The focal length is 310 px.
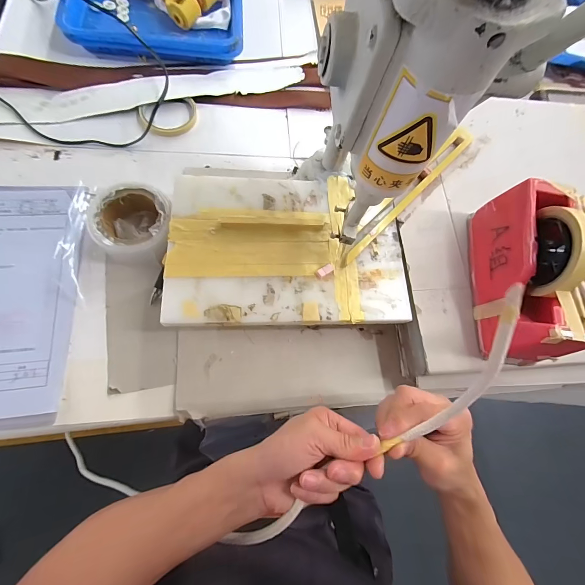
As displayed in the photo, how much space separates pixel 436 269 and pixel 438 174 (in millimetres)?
153

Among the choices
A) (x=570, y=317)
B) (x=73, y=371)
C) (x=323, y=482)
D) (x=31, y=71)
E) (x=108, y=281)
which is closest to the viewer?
(x=323, y=482)

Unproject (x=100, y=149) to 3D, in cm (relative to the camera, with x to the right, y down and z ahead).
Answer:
(-28.8, -21.4, 46.2)

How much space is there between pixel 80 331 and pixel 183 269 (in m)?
0.15

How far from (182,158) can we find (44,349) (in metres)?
0.33

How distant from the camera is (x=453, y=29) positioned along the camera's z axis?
14.7 cm

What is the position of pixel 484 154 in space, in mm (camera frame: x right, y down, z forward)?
(301, -216, 481)

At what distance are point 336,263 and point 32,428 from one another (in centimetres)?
40.5

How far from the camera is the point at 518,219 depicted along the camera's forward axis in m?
0.35

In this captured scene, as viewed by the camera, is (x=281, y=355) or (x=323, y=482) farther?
(x=281, y=355)

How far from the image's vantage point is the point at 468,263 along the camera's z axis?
0.41 meters

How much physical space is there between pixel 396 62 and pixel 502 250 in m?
0.27

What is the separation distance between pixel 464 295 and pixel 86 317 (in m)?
0.48

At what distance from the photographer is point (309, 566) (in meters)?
0.32

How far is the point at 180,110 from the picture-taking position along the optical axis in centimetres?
50.2

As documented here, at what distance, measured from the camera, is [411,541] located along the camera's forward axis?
1.705 ft

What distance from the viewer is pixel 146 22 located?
0.52 m

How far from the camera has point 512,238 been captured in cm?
35.4

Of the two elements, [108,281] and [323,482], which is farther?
[108,281]

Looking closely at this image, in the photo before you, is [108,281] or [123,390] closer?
[123,390]

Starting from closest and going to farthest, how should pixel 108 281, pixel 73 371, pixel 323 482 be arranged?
pixel 323 482, pixel 73 371, pixel 108 281

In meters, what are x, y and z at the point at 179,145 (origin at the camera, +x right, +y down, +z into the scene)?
(-0.180, -0.233, 0.489)

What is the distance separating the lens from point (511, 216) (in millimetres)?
363
